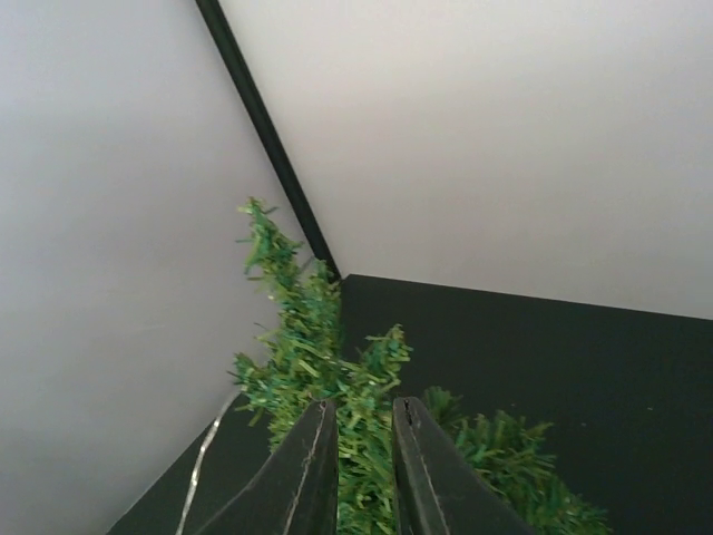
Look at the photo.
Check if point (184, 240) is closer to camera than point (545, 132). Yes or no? no
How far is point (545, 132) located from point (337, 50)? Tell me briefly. 34.8cm
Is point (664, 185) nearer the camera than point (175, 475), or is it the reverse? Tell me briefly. Point (664, 185), it seems.
